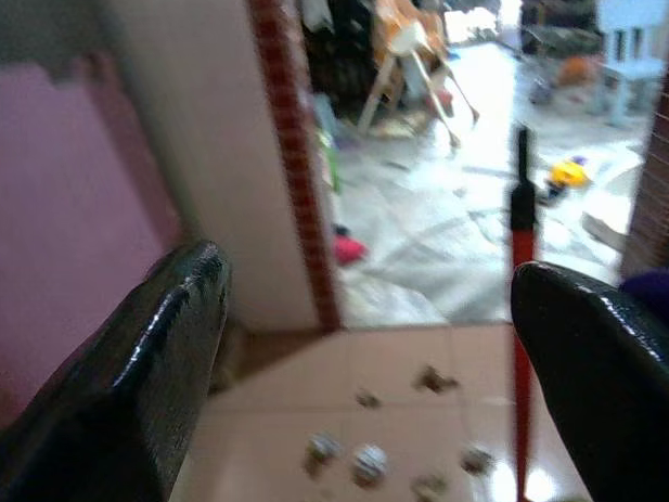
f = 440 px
Camera-to-point (518, 470) range in m? -> 0.502
Work out how far point (95, 12) is from the camera's viewpoint. Report lengths in m. -> 0.861
Which one's further back, point (105, 112) or point (103, 332)? -> point (105, 112)
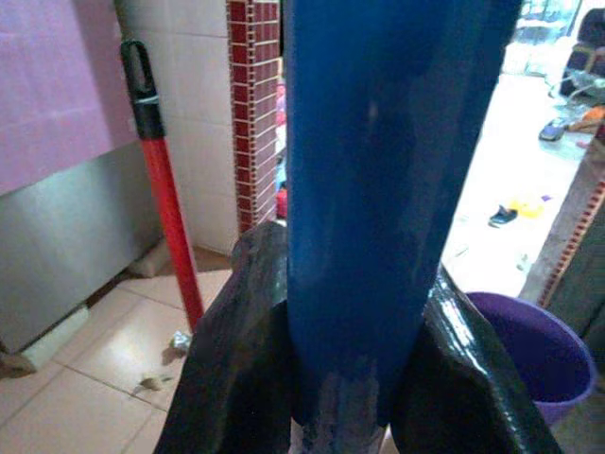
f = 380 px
Camera-to-point (77, 400) range in m? -> 0.893
Work out how far point (71, 358) is from the camera's viewpoint. Report lengths in m. -> 0.980
Which one's further back, point (13, 339) or point (352, 388)? -> point (13, 339)
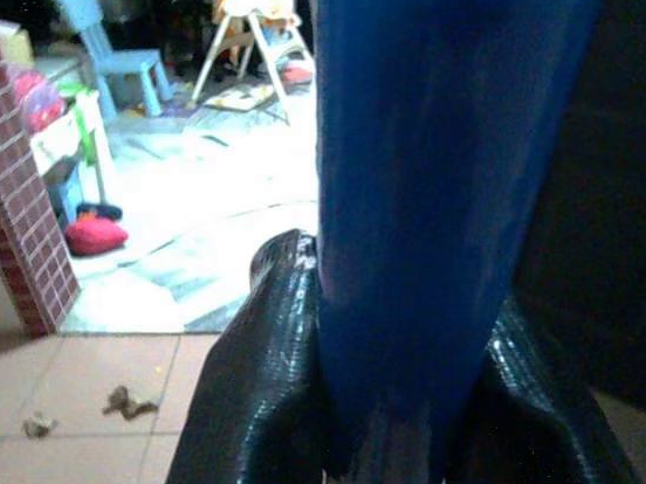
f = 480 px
Camera-to-point (123, 253) range in m? -> 1.386
Work out how far point (15, 181) is from the camera's viewpoint. Report lengths in m. -> 0.996
Which one's further back, point (200, 283) or point (78, 424)? -> point (200, 283)
